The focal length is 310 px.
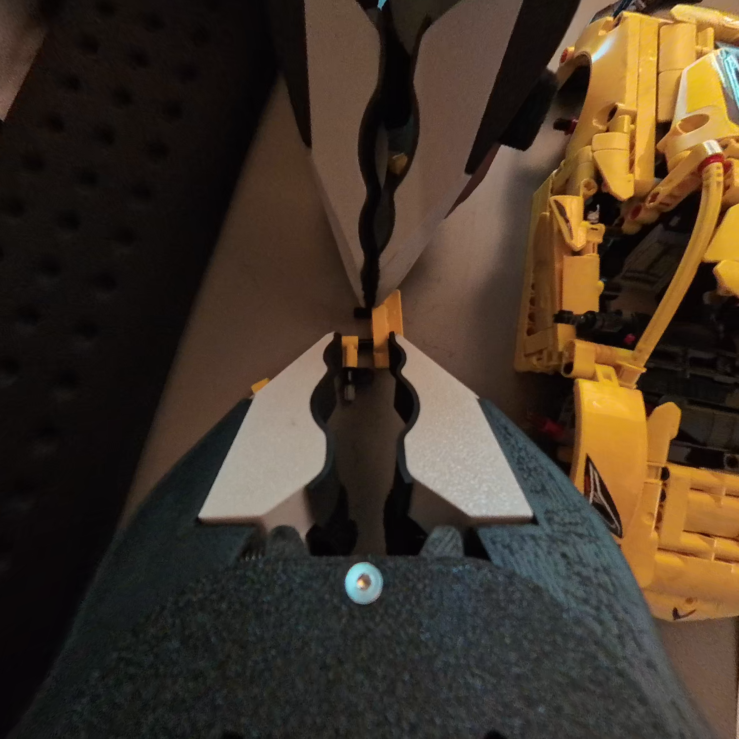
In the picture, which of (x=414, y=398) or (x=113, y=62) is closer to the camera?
(x=414, y=398)

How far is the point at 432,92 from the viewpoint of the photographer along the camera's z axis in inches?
3.80

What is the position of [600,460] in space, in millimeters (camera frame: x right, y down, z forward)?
(79, 31, 105)

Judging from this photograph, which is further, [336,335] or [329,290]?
[329,290]

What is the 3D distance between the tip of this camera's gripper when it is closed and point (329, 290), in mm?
33

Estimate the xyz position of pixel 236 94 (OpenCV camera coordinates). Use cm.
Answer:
(-6.7, -13.8, 15.5)

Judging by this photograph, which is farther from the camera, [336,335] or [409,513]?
[336,335]

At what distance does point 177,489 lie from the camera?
68mm

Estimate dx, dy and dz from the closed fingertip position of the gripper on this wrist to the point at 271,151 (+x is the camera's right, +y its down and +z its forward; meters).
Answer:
(-0.052, -0.102, 0.015)

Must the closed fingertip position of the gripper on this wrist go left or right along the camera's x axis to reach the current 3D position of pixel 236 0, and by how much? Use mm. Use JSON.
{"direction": "left", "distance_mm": 66}

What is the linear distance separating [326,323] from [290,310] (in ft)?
0.063

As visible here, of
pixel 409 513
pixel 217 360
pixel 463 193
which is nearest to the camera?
pixel 409 513

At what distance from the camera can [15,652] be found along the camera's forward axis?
0.113 meters

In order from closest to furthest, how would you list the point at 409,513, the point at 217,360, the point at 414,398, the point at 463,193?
the point at 409,513
the point at 414,398
the point at 463,193
the point at 217,360

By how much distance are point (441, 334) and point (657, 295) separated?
10.3cm

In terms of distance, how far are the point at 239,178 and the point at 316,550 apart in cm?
19.0

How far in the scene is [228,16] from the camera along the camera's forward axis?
0.508 feet

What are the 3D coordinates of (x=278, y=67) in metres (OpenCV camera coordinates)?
(-0.051, -0.170, 0.174)

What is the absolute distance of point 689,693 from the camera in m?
0.142

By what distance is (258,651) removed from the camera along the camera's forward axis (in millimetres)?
43

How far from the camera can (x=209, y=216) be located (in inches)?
5.99

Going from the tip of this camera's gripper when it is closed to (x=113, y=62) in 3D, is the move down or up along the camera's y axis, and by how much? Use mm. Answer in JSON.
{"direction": "up", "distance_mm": 129}

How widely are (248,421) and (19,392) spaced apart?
111 mm

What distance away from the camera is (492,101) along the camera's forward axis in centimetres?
9.4

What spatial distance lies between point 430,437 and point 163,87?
19.9 cm

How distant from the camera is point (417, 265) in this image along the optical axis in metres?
0.164

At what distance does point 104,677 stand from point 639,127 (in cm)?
22.0
